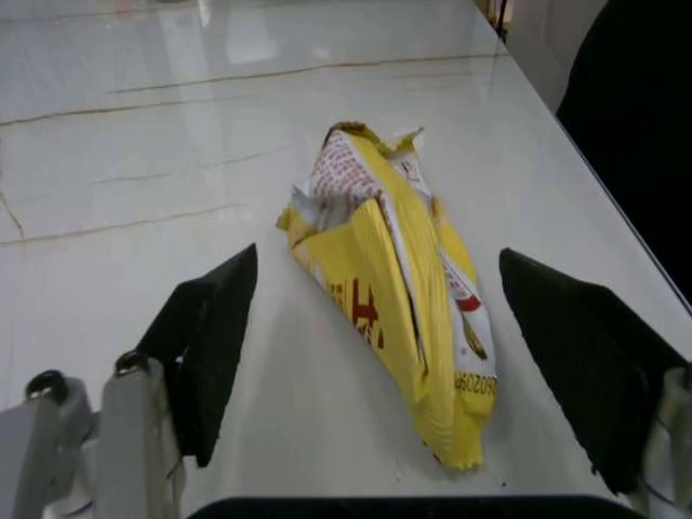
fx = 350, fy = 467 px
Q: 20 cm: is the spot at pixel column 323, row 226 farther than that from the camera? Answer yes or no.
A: no
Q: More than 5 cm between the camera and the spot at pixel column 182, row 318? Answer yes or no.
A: yes
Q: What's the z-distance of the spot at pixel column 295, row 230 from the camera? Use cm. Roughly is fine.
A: 14
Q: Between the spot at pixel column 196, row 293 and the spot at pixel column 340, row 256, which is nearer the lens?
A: spot at pixel column 196, row 293
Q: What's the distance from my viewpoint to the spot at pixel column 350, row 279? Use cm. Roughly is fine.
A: 12
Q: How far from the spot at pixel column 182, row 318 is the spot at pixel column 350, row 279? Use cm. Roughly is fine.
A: 5
